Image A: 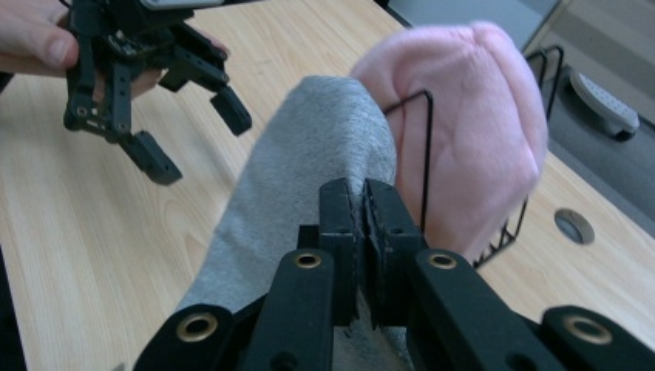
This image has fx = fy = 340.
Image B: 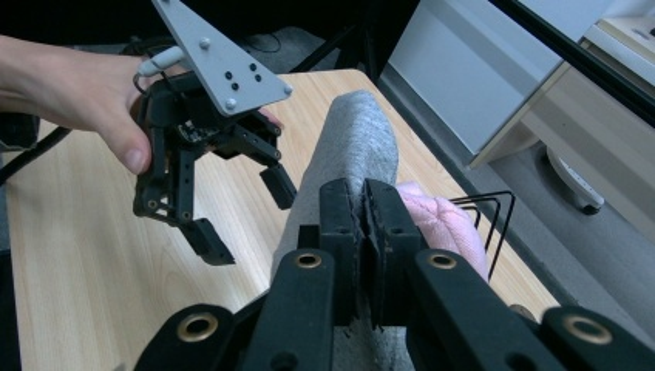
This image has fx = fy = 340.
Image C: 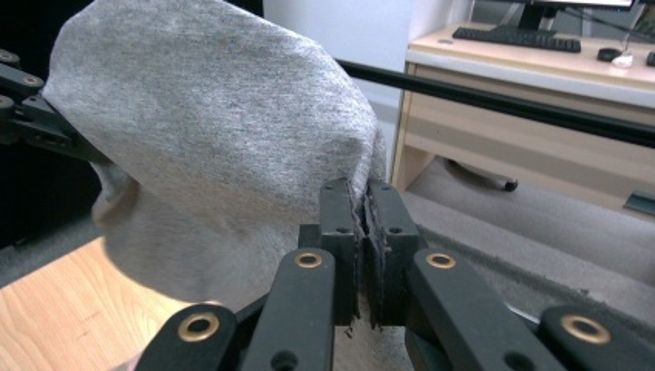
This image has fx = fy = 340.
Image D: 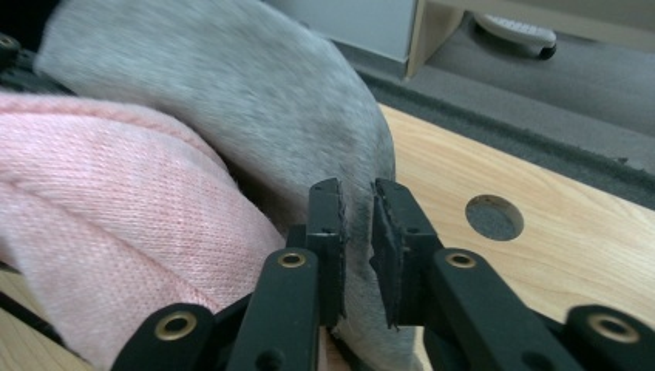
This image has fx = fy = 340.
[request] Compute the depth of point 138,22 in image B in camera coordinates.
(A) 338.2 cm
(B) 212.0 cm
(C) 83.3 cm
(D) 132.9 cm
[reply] D
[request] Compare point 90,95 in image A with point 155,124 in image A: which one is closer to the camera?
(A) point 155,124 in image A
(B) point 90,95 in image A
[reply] B
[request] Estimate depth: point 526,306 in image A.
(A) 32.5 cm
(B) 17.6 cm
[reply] A
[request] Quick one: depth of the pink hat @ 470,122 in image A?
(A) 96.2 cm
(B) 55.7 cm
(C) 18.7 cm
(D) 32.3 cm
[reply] C
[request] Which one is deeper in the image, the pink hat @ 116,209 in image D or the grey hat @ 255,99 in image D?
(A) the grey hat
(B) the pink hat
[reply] A
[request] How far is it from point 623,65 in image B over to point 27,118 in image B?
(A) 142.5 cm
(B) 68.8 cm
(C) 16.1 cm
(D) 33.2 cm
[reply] A
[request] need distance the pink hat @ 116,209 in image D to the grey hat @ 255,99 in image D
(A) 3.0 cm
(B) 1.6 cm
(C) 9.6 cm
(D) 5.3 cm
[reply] D
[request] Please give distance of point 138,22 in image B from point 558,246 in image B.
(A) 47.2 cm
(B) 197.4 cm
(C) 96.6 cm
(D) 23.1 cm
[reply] B
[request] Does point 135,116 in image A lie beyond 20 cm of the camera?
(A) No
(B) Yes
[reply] B
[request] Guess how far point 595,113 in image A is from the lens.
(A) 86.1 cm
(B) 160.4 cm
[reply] B
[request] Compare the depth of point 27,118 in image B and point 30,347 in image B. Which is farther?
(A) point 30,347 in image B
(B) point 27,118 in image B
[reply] A
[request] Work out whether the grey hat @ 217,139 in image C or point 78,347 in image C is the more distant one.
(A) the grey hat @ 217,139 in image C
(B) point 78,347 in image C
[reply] B
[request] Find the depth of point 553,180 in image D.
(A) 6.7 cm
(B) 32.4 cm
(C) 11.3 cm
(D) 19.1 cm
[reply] B
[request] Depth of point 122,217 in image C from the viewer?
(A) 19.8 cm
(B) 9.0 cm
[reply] A
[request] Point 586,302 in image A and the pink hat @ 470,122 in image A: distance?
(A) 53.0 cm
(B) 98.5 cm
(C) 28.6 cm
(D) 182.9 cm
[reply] C
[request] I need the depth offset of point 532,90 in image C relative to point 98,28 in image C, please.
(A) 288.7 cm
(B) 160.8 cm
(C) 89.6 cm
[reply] C
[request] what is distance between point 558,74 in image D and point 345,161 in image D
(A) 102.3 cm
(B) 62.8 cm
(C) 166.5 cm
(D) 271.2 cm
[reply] C
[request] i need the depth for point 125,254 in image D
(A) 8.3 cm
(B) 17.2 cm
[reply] A
